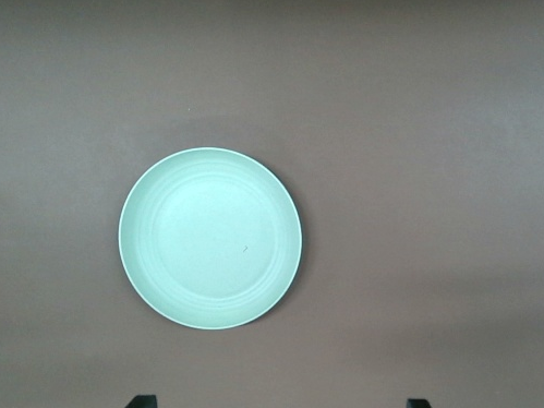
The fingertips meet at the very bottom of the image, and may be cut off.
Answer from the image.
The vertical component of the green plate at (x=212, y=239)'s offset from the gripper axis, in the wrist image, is 3.2 cm up.
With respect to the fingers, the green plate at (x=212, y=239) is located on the left.
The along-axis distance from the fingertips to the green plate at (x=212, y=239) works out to 38.5 cm.
